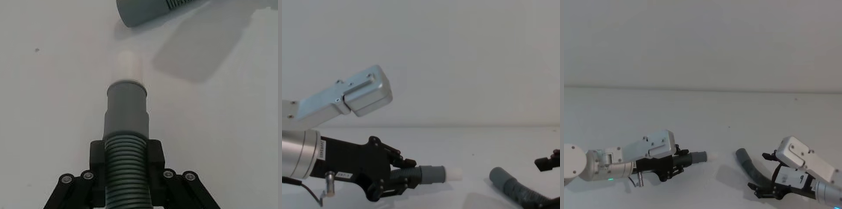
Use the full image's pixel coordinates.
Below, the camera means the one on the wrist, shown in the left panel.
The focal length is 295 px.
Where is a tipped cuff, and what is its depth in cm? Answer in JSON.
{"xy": [125, 111], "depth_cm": 17.0}
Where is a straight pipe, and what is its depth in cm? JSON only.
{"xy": [125, 186], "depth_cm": 14.2}
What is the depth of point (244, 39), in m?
0.24
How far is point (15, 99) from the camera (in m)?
0.33
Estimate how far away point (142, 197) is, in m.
0.14
